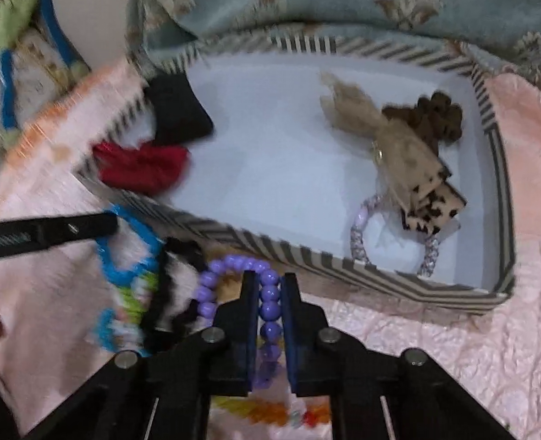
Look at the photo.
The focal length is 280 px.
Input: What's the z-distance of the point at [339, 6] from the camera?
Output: I'd say 0.243 m.
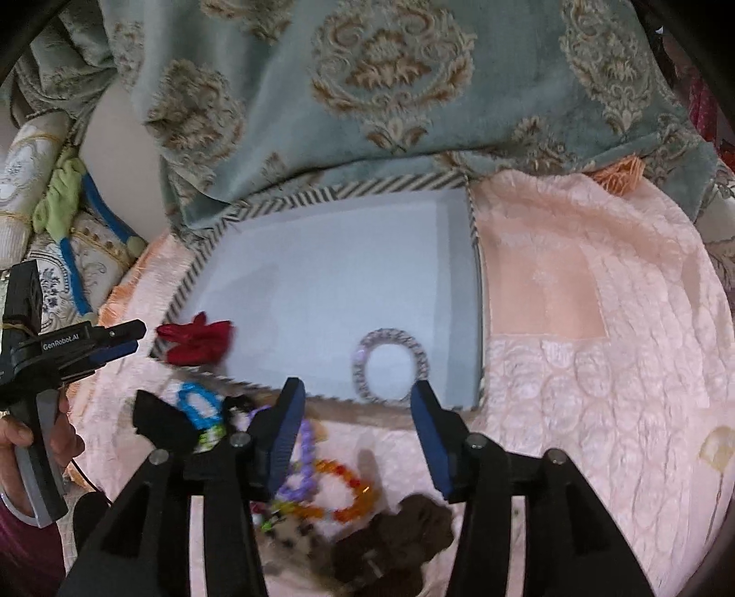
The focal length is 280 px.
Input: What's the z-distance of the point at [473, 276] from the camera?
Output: I'd say 0.212 m.
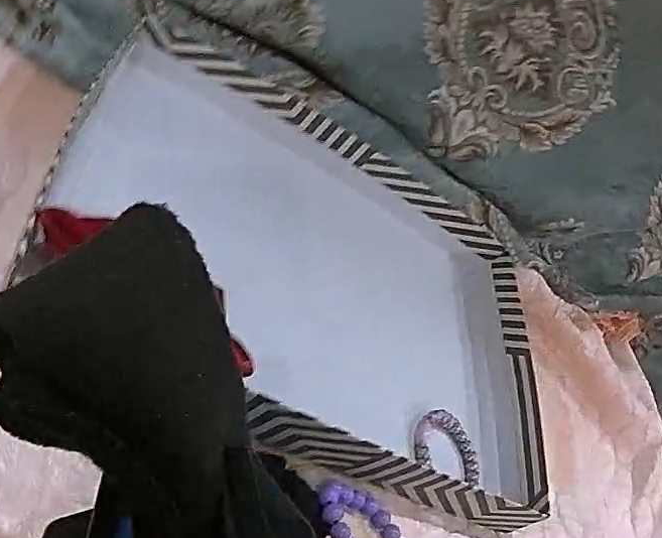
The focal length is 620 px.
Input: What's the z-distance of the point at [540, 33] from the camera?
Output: I'd say 0.475 m.
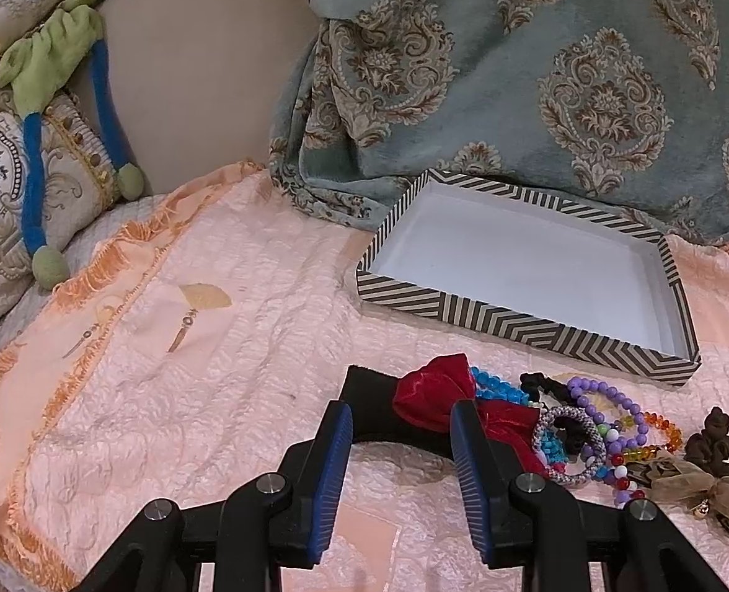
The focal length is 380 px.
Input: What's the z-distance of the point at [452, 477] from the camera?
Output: I'd say 0.219 m.
